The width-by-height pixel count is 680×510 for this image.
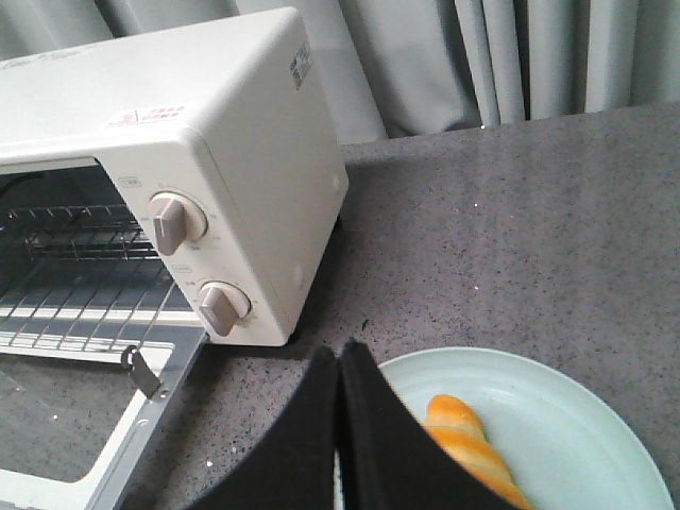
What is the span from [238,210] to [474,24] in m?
0.36

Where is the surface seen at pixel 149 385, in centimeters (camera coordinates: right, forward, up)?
(-13.2, 35.6, -9.6)

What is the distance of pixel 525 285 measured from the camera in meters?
0.40

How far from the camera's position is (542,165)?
514mm

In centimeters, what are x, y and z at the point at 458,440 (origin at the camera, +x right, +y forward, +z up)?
(6.1, 28.0, -10.5)

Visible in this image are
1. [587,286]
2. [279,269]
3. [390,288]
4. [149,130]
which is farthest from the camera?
[390,288]

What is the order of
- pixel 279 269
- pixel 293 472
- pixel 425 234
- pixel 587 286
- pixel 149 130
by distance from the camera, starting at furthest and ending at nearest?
1. pixel 425 234
2. pixel 587 286
3. pixel 279 269
4. pixel 149 130
5. pixel 293 472

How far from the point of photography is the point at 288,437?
0.08 meters

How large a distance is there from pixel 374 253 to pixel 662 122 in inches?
12.43

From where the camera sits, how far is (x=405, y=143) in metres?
0.61

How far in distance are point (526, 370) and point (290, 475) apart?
28.5 cm

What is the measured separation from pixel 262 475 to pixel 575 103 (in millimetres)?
617

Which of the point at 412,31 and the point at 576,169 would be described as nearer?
the point at 576,169

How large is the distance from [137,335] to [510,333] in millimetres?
281

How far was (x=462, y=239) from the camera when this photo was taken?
460 mm

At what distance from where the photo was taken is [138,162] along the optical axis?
0.953ft

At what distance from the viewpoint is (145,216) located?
1.033 feet

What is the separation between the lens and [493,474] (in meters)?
0.26

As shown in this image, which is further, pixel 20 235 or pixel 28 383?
pixel 20 235

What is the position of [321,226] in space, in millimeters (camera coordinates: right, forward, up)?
(-19, 438, 14)

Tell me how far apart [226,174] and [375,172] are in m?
0.30

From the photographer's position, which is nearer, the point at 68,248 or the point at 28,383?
the point at 28,383

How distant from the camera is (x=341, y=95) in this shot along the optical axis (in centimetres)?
61.0
